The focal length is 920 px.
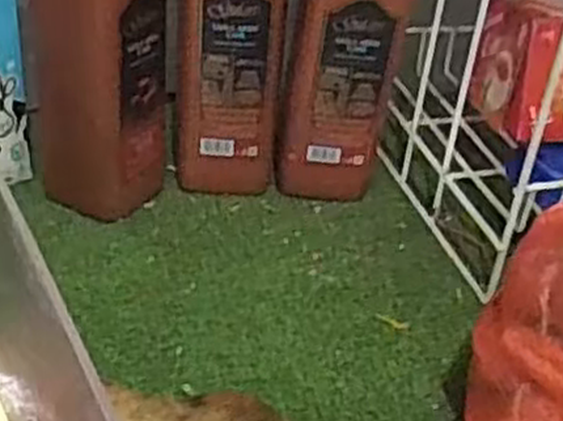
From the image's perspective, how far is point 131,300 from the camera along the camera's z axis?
0.599 m

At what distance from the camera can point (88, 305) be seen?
0.588m

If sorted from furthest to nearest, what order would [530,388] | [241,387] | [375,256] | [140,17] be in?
[375,256], [140,17], [241,387], [530,388]

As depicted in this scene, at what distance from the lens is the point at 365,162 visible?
70.6 cm

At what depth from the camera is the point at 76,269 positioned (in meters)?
0.614

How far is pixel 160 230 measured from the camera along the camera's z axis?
668 mm

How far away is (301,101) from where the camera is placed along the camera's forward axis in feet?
2.224

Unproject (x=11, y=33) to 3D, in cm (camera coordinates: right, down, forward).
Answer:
(-18.9, -12.4, 64.5)

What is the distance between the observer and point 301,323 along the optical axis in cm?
60.5

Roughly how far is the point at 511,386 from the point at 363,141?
26.7 cm

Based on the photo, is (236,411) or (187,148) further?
(187,148)

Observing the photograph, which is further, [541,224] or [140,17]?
[140,17]

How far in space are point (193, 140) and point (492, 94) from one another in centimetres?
22.8

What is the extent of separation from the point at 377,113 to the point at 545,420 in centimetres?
28.7

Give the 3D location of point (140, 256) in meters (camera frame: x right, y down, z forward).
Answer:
(-0.098, 0.032, 0.640)

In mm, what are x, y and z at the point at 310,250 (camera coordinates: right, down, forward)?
(21, 29, 674)

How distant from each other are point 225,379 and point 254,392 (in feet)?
0.068

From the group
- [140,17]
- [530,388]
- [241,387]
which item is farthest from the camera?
[140,17]

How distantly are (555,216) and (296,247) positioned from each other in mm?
239

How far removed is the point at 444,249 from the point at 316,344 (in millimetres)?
159

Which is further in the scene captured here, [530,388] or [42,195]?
[42,195]

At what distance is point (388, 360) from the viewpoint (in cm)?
58.5

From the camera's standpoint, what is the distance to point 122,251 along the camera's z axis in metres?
0.642
